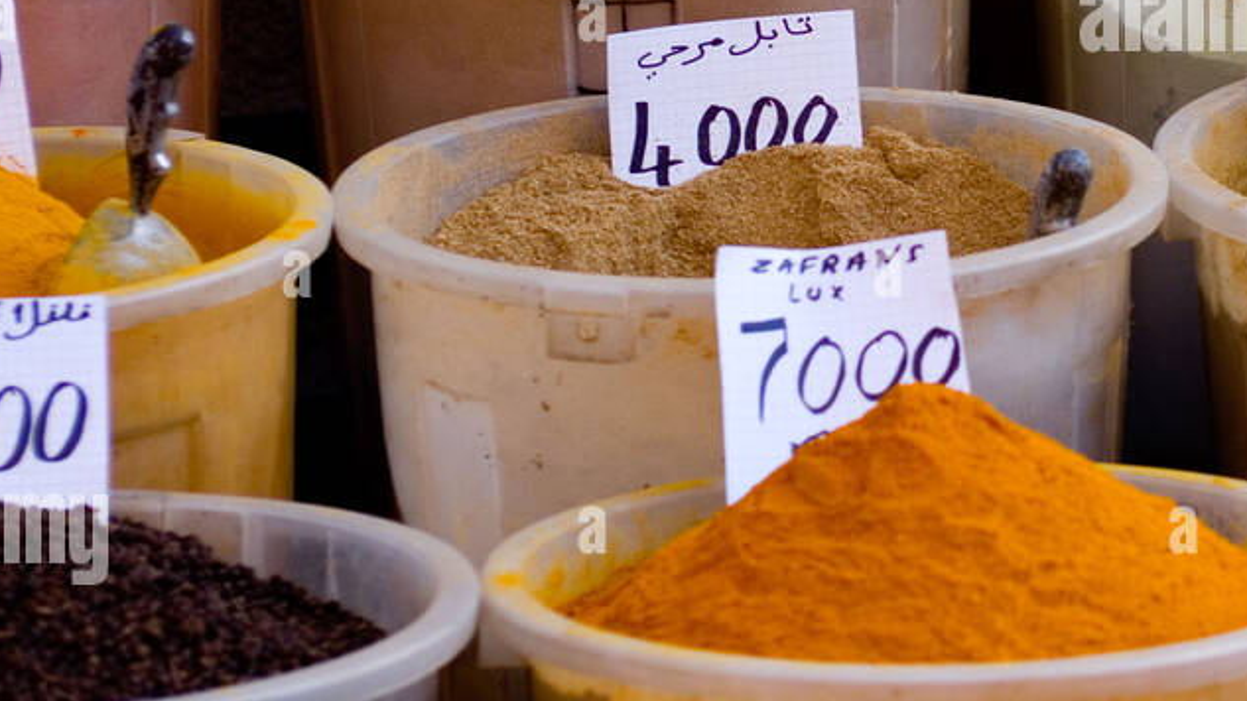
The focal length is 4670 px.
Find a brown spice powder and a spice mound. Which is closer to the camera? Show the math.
Brown spice powder: pixel (739, 207), depth: about 222.0 cm
Spice mound: pixel (940, 554), depth: about 191.5 cm
Comparison: 191.5 < 222.0
Closer to the camera: spice mound
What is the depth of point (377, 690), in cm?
188.8
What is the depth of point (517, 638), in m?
1.919
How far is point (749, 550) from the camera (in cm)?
193.7
